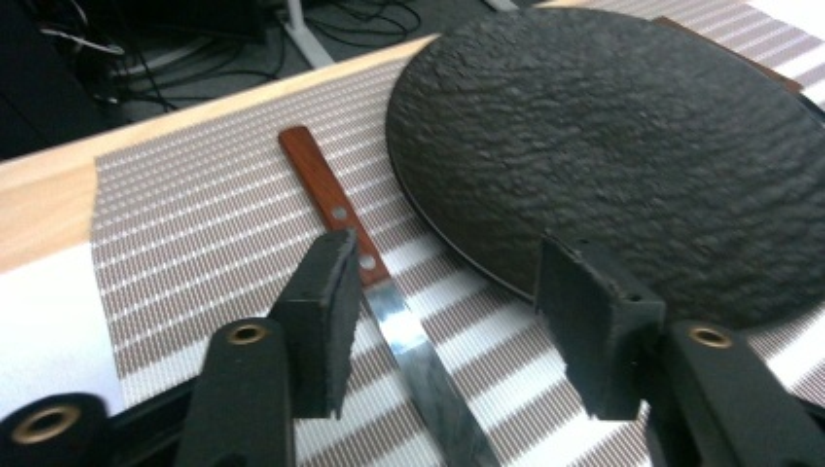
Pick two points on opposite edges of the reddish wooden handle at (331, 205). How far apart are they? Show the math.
True span ≈ 1.5 cm
Edges: (319, 213), (348, 197)
Span in pixels = √((348 - 319)² + (213 - 197)²) = 33 px
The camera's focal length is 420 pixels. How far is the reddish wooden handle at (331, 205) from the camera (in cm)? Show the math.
Depth = focal length · true span / span in pixels = 420 · 1.5 / 33 = 19.1 cm
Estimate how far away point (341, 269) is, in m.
0.084
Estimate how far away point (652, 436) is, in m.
0.069
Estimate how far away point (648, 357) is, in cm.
7.2
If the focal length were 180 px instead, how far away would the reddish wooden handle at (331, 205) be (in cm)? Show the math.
Depth = focal length · true span / span in pixels = 180 · 1.5 / 33 = 8.2 cm
